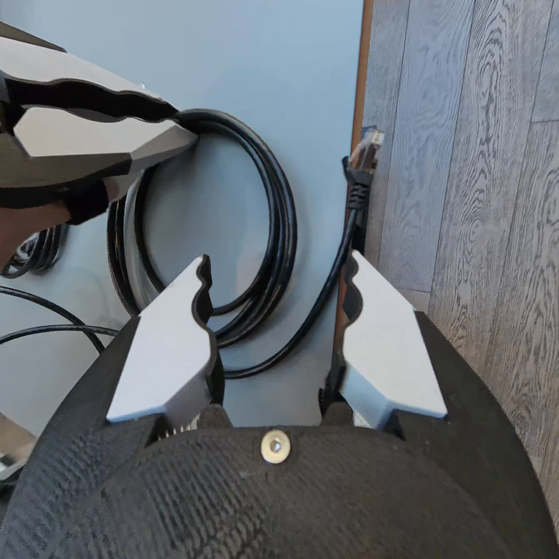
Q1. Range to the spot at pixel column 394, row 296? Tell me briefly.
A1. Roughly 9.8 cm from the viewpoint.

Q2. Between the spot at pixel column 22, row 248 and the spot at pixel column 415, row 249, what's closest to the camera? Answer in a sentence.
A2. It looks like the spot at pixel column 22, row 248 is nearer.

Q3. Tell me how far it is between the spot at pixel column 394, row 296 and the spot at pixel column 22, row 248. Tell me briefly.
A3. Around 38.9 cm, point to point.

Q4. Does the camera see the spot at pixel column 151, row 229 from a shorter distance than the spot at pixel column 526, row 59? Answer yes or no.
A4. yes

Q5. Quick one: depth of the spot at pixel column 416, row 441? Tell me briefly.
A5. 5.5 cm or so.

